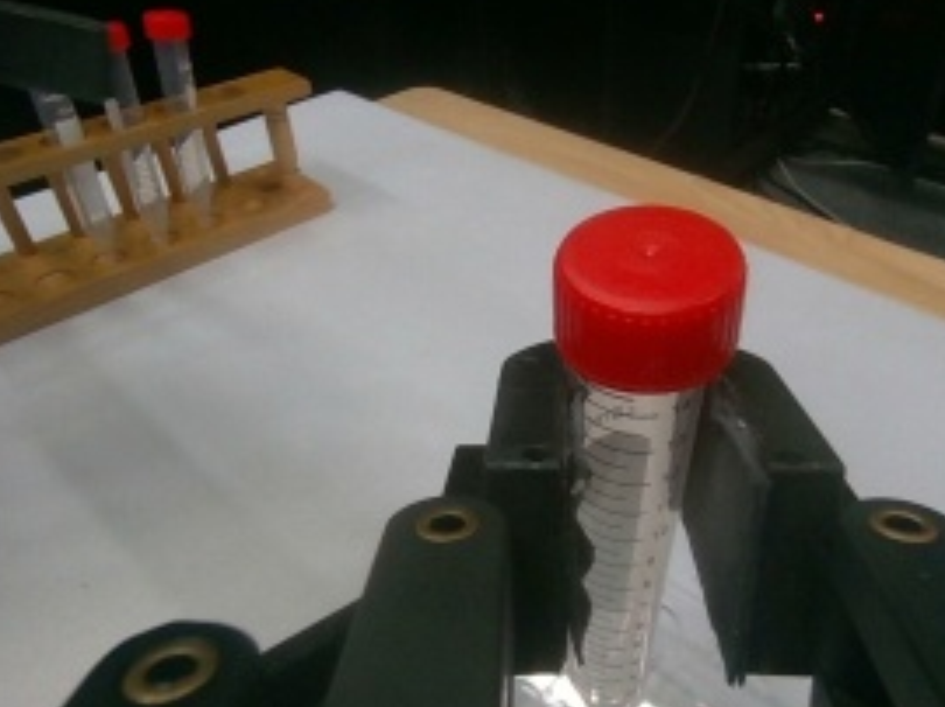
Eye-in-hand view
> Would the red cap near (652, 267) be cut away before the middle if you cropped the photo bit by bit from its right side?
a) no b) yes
b) yes
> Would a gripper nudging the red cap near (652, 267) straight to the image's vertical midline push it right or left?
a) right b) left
b) left
